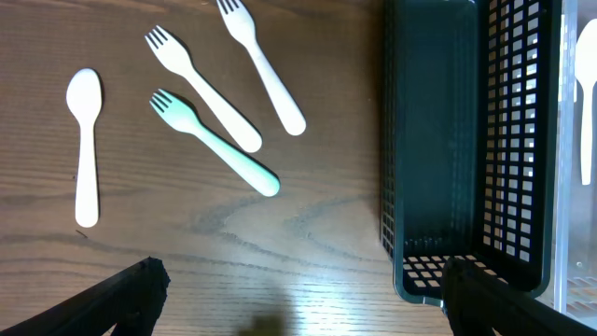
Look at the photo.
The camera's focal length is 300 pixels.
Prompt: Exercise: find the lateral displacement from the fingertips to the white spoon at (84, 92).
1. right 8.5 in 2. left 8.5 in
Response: 2

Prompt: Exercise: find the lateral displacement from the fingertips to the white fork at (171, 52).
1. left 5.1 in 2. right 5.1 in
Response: 1

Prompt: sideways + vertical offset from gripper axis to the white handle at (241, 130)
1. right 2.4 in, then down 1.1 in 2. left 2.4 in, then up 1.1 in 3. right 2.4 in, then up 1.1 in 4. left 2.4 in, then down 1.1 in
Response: 4

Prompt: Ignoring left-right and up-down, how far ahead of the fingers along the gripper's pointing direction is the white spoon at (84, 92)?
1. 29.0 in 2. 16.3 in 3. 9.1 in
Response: 3

